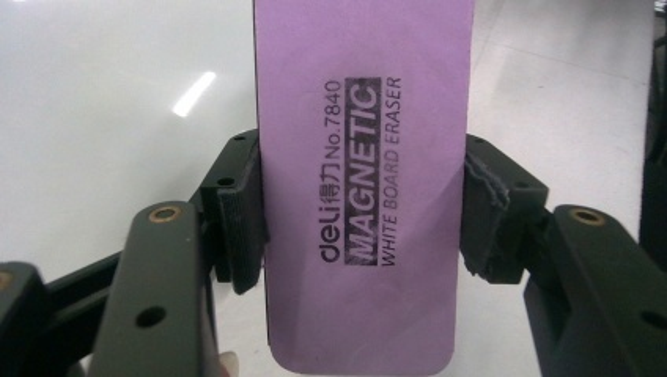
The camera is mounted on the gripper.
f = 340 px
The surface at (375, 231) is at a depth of 4 in.
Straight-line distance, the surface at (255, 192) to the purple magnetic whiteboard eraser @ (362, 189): 1 in.
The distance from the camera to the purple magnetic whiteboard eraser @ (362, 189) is 4 in.
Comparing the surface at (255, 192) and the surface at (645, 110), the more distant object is the surface at (645, 110).
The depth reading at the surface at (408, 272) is 4 in.
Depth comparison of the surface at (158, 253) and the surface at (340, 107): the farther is the surface at (340, 107).
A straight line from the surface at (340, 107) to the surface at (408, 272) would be 2 in long.
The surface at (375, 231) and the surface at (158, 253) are 2 in apart.
